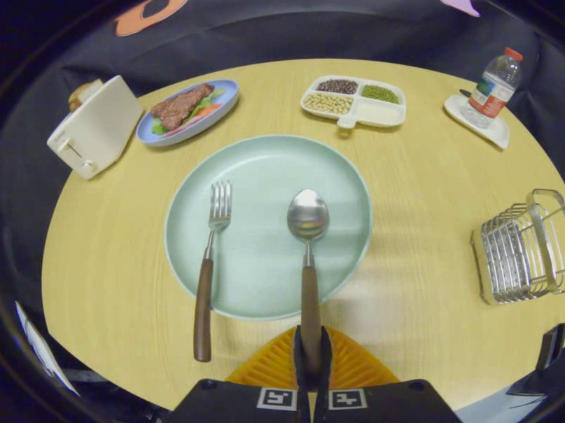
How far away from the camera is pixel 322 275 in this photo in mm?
188

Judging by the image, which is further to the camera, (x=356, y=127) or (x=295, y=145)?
(x=356, y=127)

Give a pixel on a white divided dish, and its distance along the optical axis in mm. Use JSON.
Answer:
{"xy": [388, 112], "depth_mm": 287}

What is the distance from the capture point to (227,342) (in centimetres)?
17.4

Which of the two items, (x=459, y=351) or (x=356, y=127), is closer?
(x=459, y=351)

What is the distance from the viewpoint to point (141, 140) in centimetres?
30.8

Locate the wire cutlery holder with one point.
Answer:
(527,248)

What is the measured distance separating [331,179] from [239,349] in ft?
0.719

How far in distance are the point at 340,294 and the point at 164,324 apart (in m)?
0.191

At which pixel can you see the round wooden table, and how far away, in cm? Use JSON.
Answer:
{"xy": [426, 185], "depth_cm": 22.8}

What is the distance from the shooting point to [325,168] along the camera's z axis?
24.2cm

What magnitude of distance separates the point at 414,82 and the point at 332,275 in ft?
1.719

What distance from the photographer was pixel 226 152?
260 mm

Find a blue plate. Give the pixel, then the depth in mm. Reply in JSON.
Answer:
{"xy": [227, 101], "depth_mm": 315}

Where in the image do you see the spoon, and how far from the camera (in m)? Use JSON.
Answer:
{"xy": [309, 255], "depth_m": 0.187}

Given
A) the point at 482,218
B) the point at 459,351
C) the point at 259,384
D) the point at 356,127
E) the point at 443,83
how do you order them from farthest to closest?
the point at 443,83 → the point at 356,127 → the point at 482,218 → the point at 459,351 → the point at 259,384

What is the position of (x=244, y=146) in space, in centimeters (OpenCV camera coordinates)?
(-4.8, -9.1, 26.2)

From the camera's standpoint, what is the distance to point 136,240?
0.248 meters

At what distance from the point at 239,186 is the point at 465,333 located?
0.309 meters

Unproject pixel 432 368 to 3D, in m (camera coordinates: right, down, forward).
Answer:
(0.134, 0.169, 0.124)

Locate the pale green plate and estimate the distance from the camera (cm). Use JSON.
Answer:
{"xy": [269, 165], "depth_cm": 26.3}

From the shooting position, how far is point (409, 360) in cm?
13.6

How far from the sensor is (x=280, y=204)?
0.776ft
